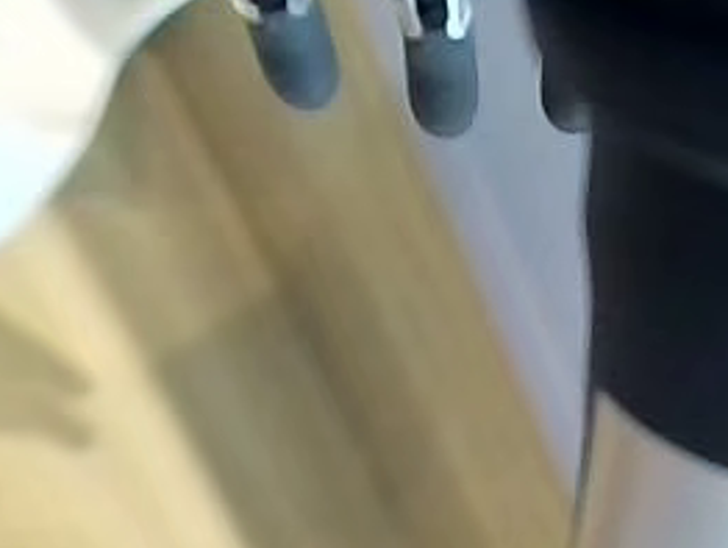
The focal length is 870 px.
Prompt: Could you check if the spot at pixel column 693, row 179 is closer to the camera than 6 centimetres? Format: JSON
Response: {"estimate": false}

Prompt: Please estimate how far the spot at pixel column 684, row 396 lies from the spot at pixel column 646, row 132. I need it in centimeters. Format: JSON
Response: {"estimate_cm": 3.1}

Prompt: Tell me the distance from the viewpoint to the spot at pixel column 654, row 251. I need it in centimeters. Format: JSON
Response: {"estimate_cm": 8.6}

Prompt: Need depth of the spot at pixel column 646, row 132 from the camera. I need it in centimeters. Format: JSON
Response: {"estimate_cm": 7.7}

Prompt: How far away from the viewer does the spot at pixel column 604, row 1 sit in centimeters? Format: JSON
Response: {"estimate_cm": 7.5}

